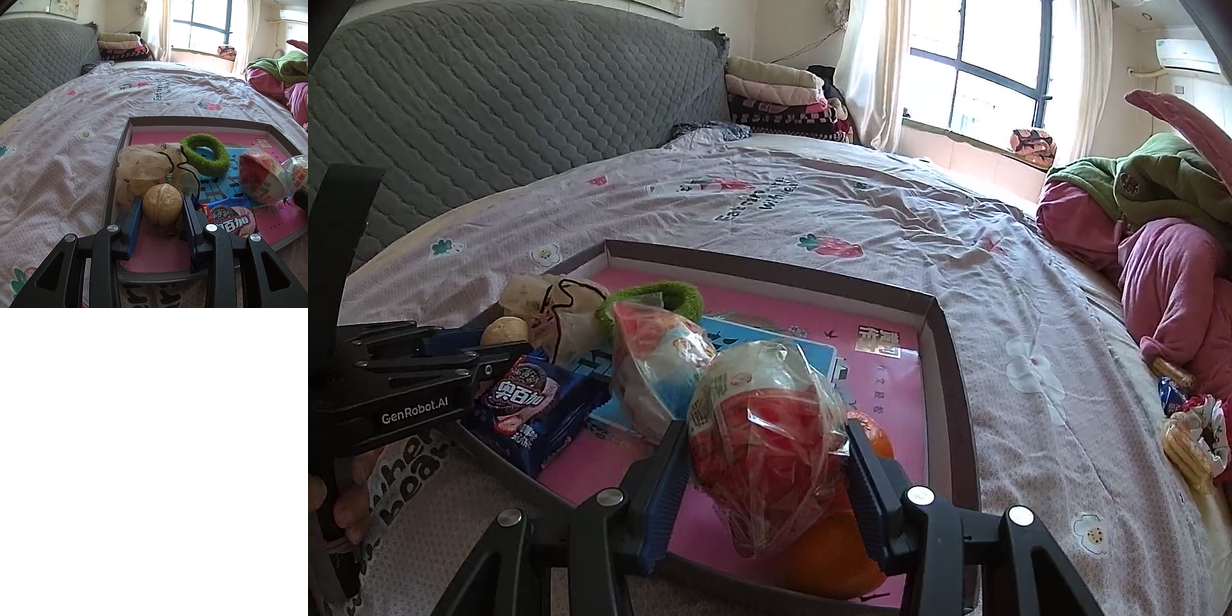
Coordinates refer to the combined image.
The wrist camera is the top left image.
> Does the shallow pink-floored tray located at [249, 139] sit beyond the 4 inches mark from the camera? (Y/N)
Y
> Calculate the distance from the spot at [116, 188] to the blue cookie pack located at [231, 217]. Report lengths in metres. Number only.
0.104
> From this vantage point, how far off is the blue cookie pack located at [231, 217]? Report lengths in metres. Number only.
0.098
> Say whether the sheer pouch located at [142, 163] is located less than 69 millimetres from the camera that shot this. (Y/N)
N
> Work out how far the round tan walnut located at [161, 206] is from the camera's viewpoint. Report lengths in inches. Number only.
3.9
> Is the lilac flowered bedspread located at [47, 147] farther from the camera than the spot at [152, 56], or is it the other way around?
spot at [152, 56]
